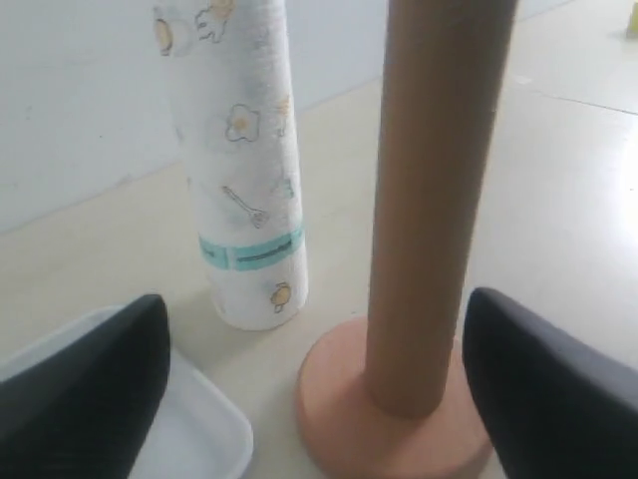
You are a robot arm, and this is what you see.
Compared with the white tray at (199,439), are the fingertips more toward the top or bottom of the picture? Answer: The fingertips are closer to the top edge than the white tray at (199,439).
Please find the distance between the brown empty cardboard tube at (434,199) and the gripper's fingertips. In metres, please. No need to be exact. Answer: roughly 0.12 metres
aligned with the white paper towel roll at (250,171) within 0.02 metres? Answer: no
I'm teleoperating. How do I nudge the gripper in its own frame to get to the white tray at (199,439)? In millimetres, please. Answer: The hand-frame displacement from the fingertips to the white tray at (199,439) is 75 millimetres to the left, 168 millimetres down and 141 millimetres forward.
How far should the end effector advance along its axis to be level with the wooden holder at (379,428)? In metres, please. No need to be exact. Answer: Around 0.13 metres forward.
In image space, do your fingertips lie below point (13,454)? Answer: No.
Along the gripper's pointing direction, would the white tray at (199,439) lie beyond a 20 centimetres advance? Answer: no
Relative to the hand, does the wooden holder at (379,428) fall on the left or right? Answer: From what I can see, right.
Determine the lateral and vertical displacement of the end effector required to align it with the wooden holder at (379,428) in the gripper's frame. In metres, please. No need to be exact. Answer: The gripper should go 0.03 metres to the right and 0.15 metres down.
